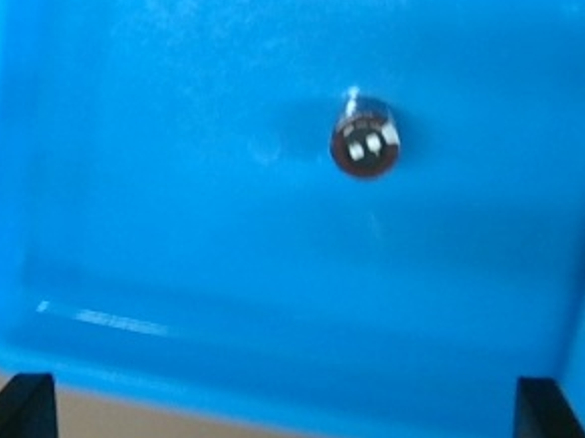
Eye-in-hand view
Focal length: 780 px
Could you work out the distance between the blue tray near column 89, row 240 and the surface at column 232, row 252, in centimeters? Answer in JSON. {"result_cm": 7.4}
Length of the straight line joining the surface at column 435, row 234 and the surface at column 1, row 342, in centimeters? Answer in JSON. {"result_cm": 22.2}
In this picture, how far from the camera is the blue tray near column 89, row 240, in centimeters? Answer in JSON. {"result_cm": 40.8}
